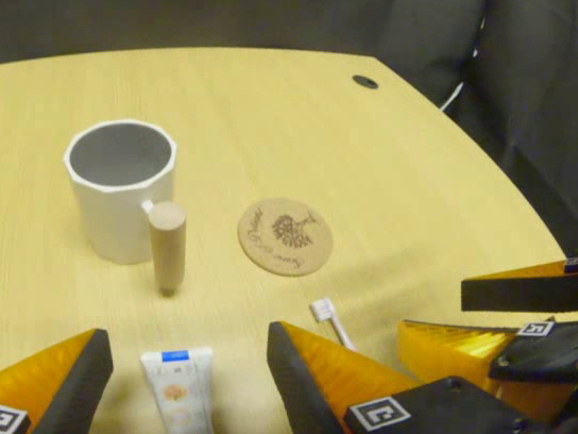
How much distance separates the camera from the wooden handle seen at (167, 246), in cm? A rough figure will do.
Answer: 20 centimeters.
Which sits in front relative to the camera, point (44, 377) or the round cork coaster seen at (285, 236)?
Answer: Point (44, 377).
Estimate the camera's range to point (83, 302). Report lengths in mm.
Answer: 233 millimeters.
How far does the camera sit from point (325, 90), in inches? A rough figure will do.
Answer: 22 inches.
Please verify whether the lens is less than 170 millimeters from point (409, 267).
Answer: No.
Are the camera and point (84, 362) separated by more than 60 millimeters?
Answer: Yes.
